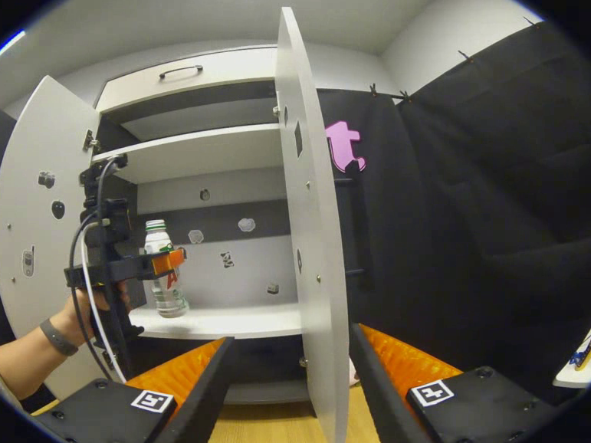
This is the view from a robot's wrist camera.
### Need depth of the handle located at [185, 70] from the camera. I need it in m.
about 0.464 m

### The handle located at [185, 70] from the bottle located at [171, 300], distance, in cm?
about 60.3 cm

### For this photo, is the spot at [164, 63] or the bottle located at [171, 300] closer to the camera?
the bottle located at [171, 300]

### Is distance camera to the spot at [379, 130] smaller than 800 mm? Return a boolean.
false

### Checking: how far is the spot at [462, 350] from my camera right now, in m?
about 0.803 m

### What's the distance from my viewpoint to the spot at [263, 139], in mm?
about 518 mm

